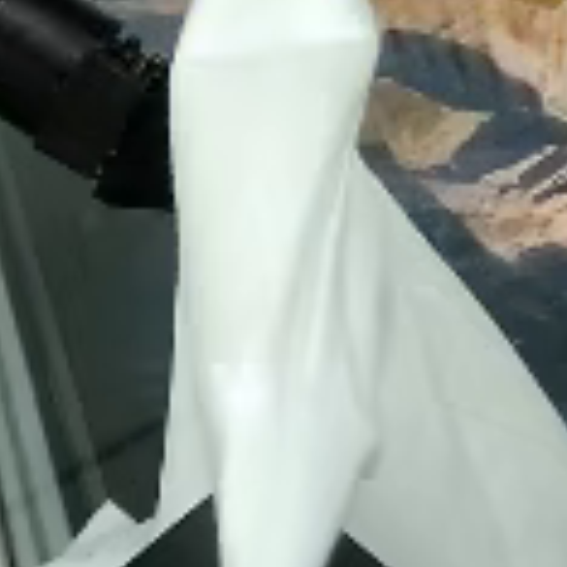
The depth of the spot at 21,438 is 28.2 in.
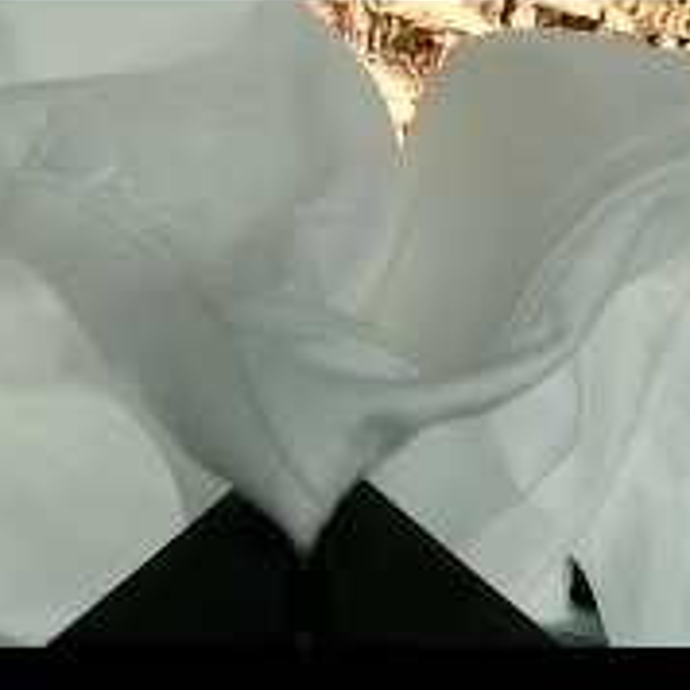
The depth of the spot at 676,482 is 15.3 in.
